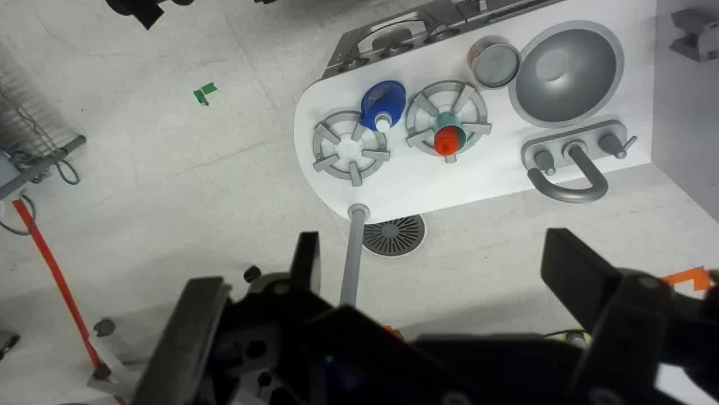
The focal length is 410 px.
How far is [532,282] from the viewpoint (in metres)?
1.51

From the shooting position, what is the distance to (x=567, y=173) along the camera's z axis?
733 mm

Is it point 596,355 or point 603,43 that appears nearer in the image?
point 596,355

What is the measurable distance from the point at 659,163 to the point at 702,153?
4.76 inches

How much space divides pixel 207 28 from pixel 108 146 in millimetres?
535

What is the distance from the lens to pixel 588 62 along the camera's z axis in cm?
63.8

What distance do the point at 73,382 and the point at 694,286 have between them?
2.77 meters

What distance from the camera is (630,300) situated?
103 millimetres

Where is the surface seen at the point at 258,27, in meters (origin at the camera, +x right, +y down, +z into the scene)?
(-0.268, -0.467, 1.092)

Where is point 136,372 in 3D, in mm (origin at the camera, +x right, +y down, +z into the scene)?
(-1092, 822, 2014)

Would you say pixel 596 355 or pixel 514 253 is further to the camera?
pixel 514 253

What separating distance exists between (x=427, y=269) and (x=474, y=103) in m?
0.94

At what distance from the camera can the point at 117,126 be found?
4.185 ft

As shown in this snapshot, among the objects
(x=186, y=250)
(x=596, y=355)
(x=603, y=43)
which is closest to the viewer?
(x=596, y=355)

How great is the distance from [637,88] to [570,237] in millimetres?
643

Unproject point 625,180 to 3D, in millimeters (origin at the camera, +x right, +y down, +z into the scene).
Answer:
(816, -72, 1267)

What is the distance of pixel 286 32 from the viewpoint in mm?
1096

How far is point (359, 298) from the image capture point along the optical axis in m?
1.62

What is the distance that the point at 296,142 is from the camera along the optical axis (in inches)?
29.14

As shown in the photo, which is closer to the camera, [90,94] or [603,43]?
[603,43]

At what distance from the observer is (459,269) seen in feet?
4.92

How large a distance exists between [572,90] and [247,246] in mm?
1180

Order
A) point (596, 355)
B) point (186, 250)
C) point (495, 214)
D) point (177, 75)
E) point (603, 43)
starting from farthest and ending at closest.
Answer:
point (186, 250) → point (495, 214) → point (177, 75) → point (603, 43) → point (596, 355)
